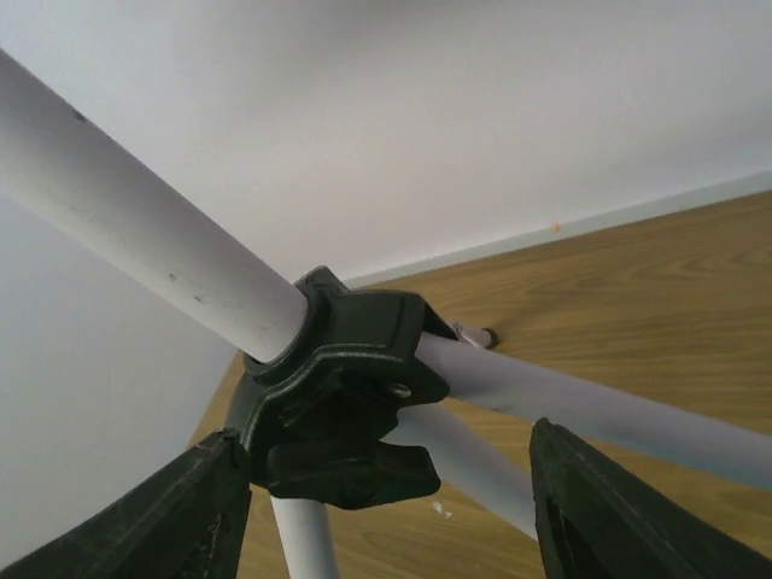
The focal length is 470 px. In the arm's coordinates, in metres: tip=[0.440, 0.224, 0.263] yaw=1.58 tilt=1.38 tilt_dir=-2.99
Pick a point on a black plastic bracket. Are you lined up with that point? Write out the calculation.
Black plastic bracket: pixel (311, 410)
Where the gripper would land if it went straight down: (395, 457)
Gap right in the image ≈ -0.013 m
Gap up in the image ≈ 0.010 m
Image right, in the arm's axes = (cos(yaw), sin(yaw)) = (cos(1.58), sin(1.58)) = (-0.009, 1.000)
Image up, in the arm's axes = (-sin(yaw), cos(yaw)) = (-1.000, -0.009)
Move = gap right · image right + gap up · image up = -0.013 · (-0.009, 1.000) + 0.010 · (-1.000, -0.009) = (-0.010, -0.013) m
Goal = tip + move = (0.440, 0.224) + (-0.010, -0.013) = (0.430, 0.211) m
Length of the move = √((-0.010)² + (-0.013)²) = 0.016 m
Lined up (within 0.02 m)? 0.016 < 0.02, so yes
